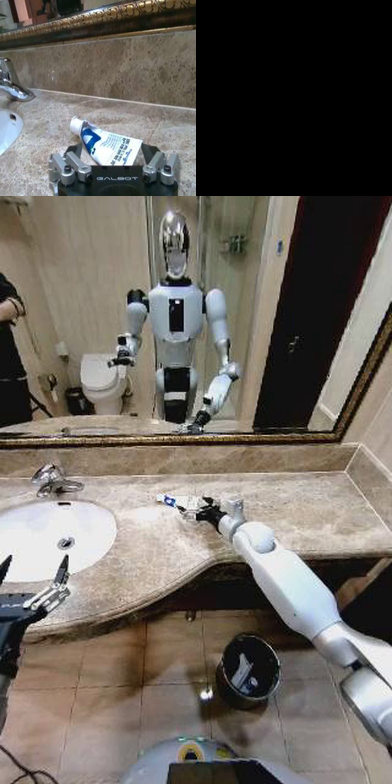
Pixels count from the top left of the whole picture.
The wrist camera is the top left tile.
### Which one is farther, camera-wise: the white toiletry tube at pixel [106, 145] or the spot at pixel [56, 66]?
I'd go with the spot at pixel [56, 66].

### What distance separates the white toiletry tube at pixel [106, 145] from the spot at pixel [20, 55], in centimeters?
Roughly 52 cm.

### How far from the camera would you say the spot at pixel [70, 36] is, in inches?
17 in or so.

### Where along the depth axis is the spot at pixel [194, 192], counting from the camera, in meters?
It's roughly 0.18 m from the lens.

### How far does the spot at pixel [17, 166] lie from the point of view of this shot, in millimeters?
Approximately 272 mm.

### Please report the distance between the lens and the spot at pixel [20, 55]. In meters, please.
0.61 m, roughly.

